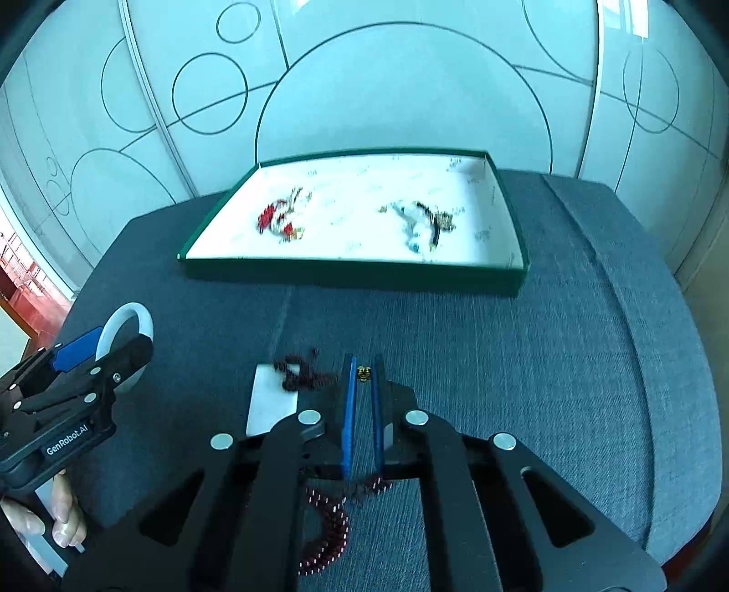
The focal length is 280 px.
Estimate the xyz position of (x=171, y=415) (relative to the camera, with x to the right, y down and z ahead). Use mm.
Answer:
(-158, 99, 174)

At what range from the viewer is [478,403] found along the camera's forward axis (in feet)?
0.519

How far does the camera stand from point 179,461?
14.8 cm

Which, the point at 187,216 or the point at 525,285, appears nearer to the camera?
the point at 525,285

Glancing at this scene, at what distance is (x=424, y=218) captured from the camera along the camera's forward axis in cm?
26.1

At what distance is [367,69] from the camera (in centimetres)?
28.4

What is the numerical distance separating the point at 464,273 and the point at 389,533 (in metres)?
0.178

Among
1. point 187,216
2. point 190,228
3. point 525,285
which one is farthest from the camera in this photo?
point 187,216

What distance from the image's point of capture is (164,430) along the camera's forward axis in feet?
0.541

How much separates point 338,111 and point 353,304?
0.293 m

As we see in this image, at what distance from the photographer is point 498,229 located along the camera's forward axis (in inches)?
9.81

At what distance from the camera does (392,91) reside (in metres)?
0.307

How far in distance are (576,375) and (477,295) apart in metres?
0.102

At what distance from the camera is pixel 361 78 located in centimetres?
29.4

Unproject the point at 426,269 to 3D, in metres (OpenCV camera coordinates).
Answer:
(0.044, -0.018, 0.197)

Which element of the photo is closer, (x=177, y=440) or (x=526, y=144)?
(x=177, y=440)

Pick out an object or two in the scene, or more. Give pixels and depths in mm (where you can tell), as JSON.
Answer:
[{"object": "small gold bead", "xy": [363, 374]}, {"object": "white card", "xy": [271, 403], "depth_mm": 172}, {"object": "dark red bead strand", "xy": [303, 376]}]

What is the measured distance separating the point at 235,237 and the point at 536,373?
33.1 cm
